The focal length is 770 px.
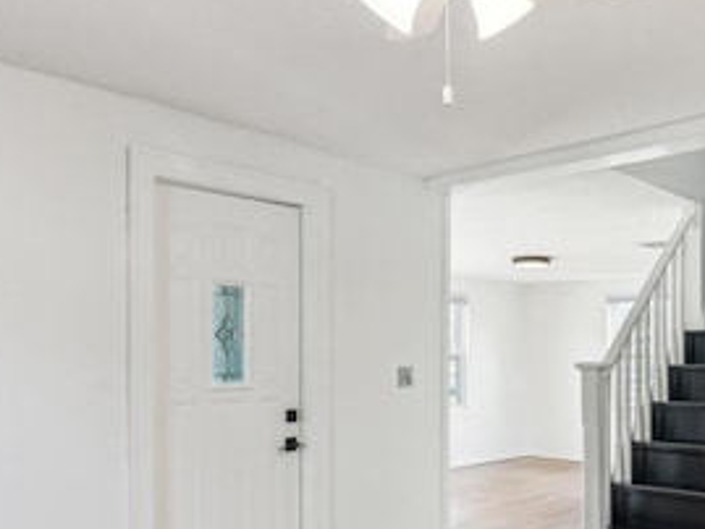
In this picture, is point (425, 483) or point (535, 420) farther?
point (535, 420)

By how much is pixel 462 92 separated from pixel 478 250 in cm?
446

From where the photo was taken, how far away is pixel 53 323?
9.84 feet

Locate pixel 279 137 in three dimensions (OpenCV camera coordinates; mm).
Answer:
(-331, -579, 3813)

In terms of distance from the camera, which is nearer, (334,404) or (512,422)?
(334,404)

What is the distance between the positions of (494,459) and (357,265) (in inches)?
242

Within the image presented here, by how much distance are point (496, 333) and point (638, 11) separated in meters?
7.61

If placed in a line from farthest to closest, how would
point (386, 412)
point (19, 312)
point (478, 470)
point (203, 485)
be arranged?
point (478, 470) > point (386, 412) > point (203, 485) > point (19, 312)

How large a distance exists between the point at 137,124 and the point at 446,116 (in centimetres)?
128

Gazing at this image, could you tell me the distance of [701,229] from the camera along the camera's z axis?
4772 millimetres

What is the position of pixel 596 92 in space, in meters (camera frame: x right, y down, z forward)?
(0.96, -0.66, 3.05)

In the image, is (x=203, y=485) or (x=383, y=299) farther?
(x=383, y=299)

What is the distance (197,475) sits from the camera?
11.3 feet

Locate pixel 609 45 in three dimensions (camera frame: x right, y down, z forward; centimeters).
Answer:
(86, -71, 261)

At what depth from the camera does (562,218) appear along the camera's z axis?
5827mm

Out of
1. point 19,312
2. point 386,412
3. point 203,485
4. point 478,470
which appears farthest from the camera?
point 478,470

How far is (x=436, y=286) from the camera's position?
14.9ft

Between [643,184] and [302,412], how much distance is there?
251 centimetres

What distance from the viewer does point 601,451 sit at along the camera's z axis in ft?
12.5

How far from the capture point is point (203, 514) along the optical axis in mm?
3437

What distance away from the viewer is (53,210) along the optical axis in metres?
3.06

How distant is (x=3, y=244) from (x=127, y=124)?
715 millimetres

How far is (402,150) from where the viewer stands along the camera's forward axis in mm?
3973
